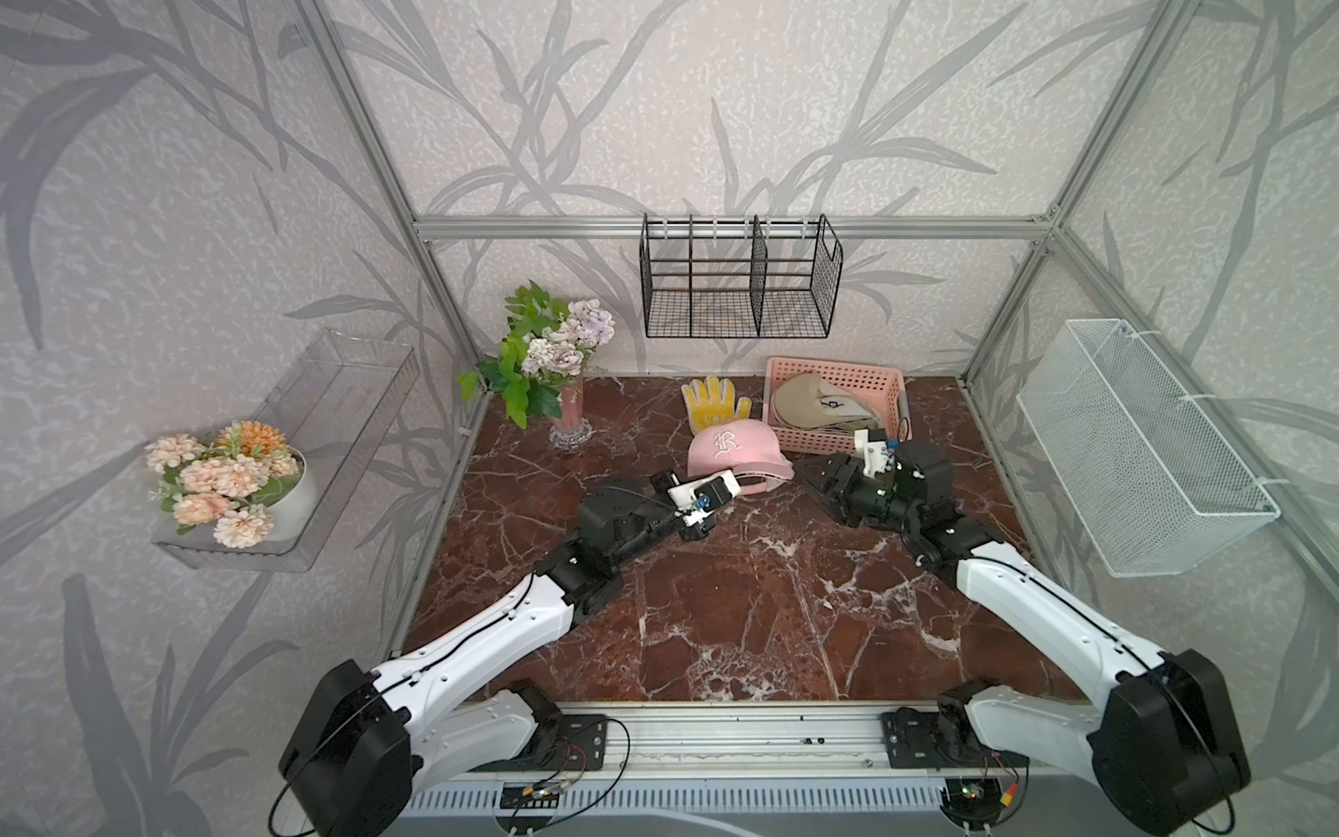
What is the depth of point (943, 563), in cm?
59.8
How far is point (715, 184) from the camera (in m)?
0.923
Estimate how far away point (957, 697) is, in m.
0.665
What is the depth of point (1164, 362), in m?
0.722
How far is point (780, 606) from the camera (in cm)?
88.3
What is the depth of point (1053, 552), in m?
0.995
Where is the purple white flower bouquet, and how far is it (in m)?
(549, 342), 0.852 m
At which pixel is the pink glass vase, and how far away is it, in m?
(571, 432), 1.086 m
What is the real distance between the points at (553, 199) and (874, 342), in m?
0.761
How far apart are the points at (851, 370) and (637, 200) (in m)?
0.576
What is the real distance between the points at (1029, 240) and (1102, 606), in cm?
67.4
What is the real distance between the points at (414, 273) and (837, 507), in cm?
90.1
